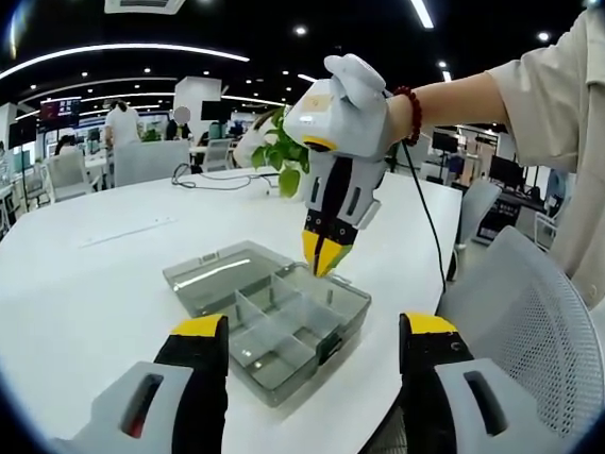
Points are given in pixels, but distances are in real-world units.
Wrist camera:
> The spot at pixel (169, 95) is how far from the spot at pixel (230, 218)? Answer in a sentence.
The distance separating the spot at pixel (230, 218) and the spot at pixel (169, 95) is roughly 632.8 centimeters.
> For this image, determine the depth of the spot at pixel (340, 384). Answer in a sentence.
The estimated depth of the spot at pixel (340, 384) from the camera is 17.7 centimeters.
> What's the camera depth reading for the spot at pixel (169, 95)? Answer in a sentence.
The spot at pixel (169, 95) has a depth from the camera of 451.4 centimeters.
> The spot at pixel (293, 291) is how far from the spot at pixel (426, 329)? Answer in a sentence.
The distance from the spot at pixel (426, 329) to the spot at pixel (293, 291) is 17.4 centimeters.
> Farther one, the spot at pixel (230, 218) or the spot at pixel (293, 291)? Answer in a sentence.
For the spot at pixel (230, 218) versus the spot at pixel (293, 291), the deeper object is the spot at pixel (230, 218).
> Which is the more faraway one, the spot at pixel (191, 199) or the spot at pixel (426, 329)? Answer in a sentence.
Comparing the spot at pixel (191, 199) with the spot at pixel (426, 329), the object at greater depth is the spot at pixel (191, 199).
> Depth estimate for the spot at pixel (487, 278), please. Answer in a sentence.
The camera depth at the spot at pixel (487, 278) is 21.5 centimeters.
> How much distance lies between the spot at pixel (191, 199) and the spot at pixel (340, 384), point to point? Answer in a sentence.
The Euclidean distance from the spot at pixel (191, 199) to the spot at pixel (340, 384) measures 68.5 centimeters.
